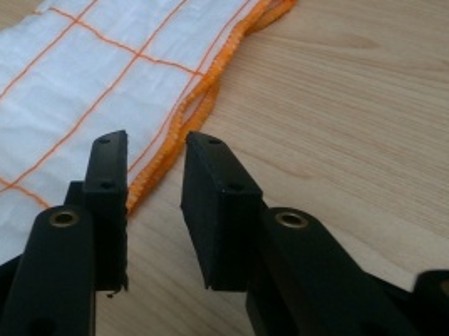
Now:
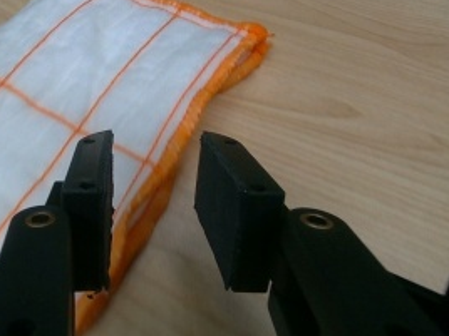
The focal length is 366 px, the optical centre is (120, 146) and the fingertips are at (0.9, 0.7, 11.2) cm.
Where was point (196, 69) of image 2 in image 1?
[236, 7]
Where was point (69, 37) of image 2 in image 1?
out of view
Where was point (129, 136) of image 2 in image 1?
[181, 56]
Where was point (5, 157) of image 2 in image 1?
[81, 73]
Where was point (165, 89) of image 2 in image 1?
[210, 22]
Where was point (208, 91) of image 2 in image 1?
[247, 21]
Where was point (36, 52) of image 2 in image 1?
out of view
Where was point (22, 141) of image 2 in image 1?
[94, 61]
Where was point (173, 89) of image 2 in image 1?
[217, 21]
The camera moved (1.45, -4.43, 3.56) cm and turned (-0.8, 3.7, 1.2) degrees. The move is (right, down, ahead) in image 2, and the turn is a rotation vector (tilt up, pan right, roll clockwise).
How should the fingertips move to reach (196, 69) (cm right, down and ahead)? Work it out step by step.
Same point in image 1: (236, 7)
Lens distortion: small
Corrected for the turn = (236, 7) rotated by (0.8, -3.7, -1.2) degrees = (208, 2)
Disparity in y = 2 - 69 = -67 px
Pixels from centre = 2 - 146 = -144 px
Depth = (focal length · move down - pixels from centre · move ahead) / disparity = (366 · (-4.43) - (-144) · 3.56) / (-67) = (-1621.38 - (-512.64)) / (-67) = -1108.74 / (-67) = 16.5 cm
Right of the camera = (x - centre x) · depth / focal length = (196 - 120) · 16.5 / 366 = 3.4 cm
Down from the camera = (y - centre y) · depth / focal length = (69 - 146) · 16.5 / 366 = -3.5 cm
From the fingertips = (right, down, depth) - fingertips = (3.4, -3.5, 16.5) - (0.9, 0.7, 11.2) = (2.5, -4.2, 5.3) cm
Between the fingers? no
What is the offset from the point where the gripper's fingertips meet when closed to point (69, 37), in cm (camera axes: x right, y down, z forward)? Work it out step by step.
Same point in image 1: out of view, so can't triangulate
Estimated depth ≈ 18.0 cm
Right of the camera = (x - centre x) · depth / focal length = (69 - 120) · 18.0 / 366 = -2.5 cm
Down from the camera = (y - centre y) · depth / focal length = (37 - 146) · 18.0 / 366 = -5.4 cm
From the fingertips = (right, down, depth) - fingertips = (-2.5, -5.4, 18.0) - (0.9, 0.7, 11.2) = (-3.4, -6.1, 6.8) cm
Between the fingers? no
